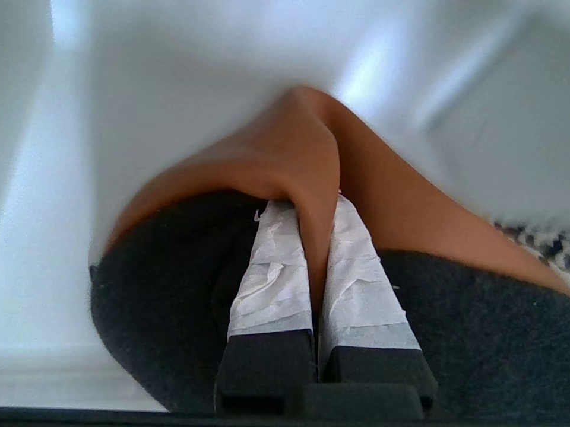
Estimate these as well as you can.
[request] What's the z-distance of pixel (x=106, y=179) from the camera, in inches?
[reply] Depth: 19.9 in.
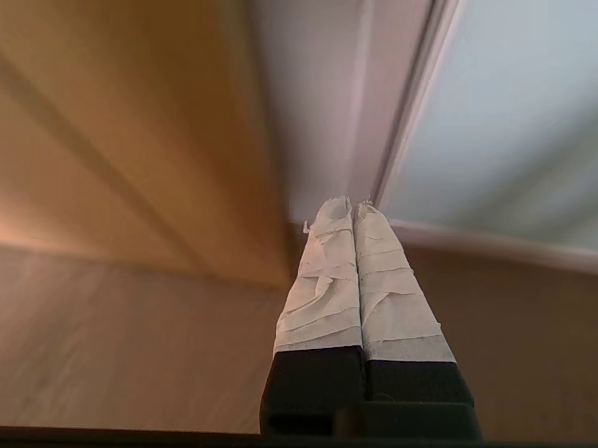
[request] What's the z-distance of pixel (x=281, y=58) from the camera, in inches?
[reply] Depth: 14.8 in.
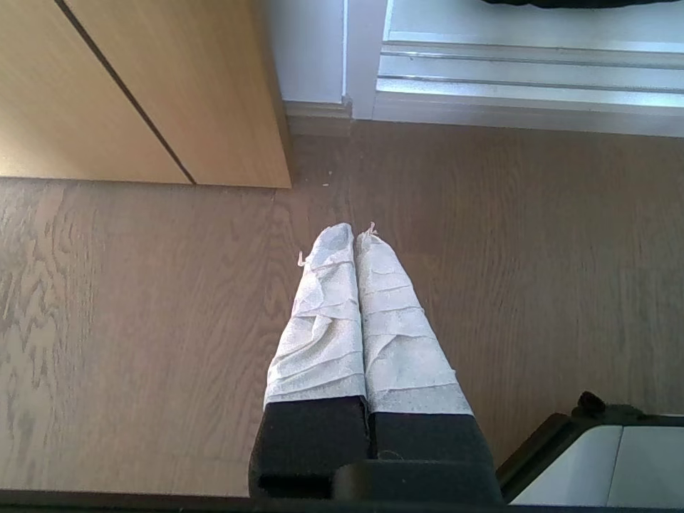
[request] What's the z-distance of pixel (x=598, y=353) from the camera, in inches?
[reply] Depth: 27.8 in.
